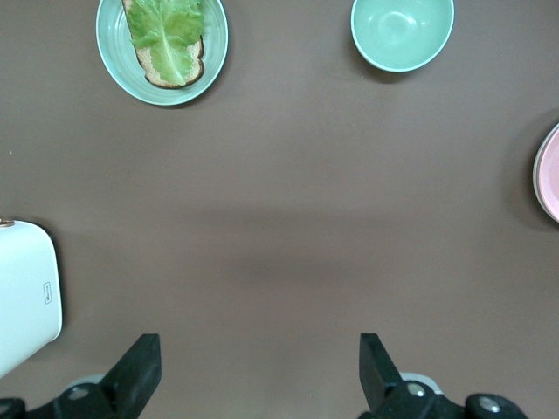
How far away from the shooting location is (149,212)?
1.889 ft

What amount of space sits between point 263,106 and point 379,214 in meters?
0.25

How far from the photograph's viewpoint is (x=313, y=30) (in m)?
0.50

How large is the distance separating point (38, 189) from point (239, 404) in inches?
21.03

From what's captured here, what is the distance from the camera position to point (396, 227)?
55.3cm

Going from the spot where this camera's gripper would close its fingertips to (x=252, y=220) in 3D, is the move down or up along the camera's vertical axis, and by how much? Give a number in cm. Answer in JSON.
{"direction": "up", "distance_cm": 5.0}

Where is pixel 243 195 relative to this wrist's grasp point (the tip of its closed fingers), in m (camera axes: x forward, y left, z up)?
(0.394, 0.054, 0.091)

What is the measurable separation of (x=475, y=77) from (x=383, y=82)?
5.35 inches

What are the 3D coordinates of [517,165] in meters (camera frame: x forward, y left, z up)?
(0.521, -0.365, 0.074)

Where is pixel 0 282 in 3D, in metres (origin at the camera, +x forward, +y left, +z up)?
(0.476, 0.400, -0.098)

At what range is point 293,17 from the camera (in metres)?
0.50

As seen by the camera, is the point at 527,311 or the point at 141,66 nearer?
the point at 141,66

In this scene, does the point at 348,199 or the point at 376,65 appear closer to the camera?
the point at 376,65

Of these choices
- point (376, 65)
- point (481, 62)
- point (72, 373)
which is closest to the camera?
point (376, 65)

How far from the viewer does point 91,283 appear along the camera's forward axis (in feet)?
2.00

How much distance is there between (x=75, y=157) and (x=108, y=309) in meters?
0.28

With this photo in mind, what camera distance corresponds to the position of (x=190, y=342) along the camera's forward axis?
0.62 m

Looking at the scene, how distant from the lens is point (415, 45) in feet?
1.59

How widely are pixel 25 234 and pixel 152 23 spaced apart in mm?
389

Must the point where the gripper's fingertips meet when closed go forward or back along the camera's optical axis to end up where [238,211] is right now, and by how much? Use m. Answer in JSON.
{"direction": "forward", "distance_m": 0.399}

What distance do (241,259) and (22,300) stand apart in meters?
0.34

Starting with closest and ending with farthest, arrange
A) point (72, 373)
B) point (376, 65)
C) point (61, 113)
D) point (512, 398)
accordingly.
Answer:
point (376, 65), point (61, 113), point (512, 398), point (72, 373)

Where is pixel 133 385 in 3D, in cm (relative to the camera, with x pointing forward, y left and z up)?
(12.2, 5.4, -6.3)

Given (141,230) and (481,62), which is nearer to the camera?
(481,62)

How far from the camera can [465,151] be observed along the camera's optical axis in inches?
20.54

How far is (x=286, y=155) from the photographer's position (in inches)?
21.25

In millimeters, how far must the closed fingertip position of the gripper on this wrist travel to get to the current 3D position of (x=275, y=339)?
474
